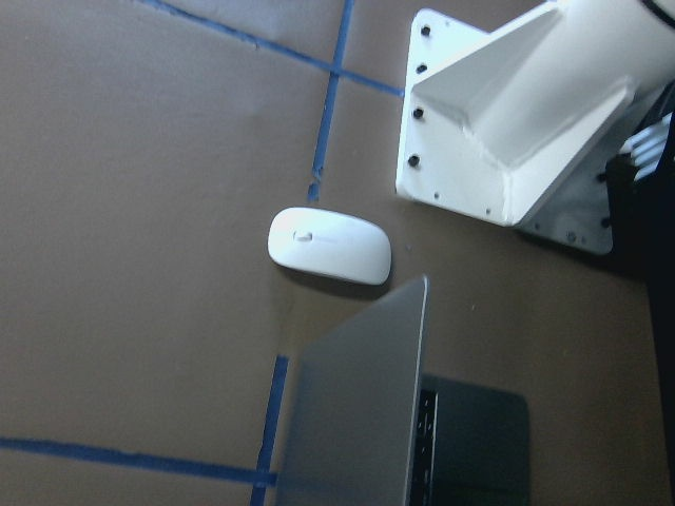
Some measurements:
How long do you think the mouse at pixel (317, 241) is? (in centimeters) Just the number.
10.9
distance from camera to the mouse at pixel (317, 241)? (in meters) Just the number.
0.411
